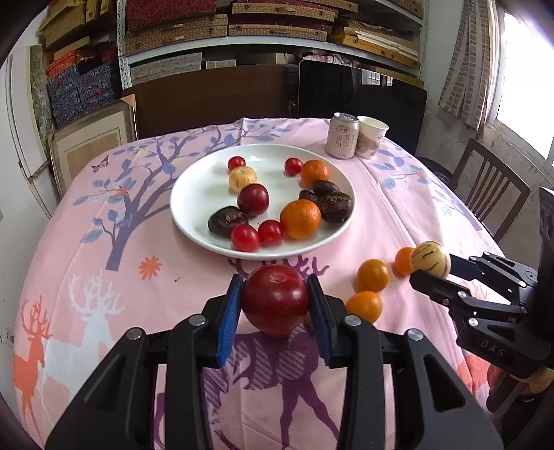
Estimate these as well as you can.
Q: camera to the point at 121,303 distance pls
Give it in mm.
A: About 183 mm.
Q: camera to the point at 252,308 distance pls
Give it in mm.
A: About 106 mm.
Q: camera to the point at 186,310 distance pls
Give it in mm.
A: About 190 mm.
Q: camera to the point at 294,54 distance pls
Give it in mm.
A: About 943 mm.
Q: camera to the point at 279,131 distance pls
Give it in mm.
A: About 496 mm.
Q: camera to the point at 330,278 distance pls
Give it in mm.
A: About 224 mm.
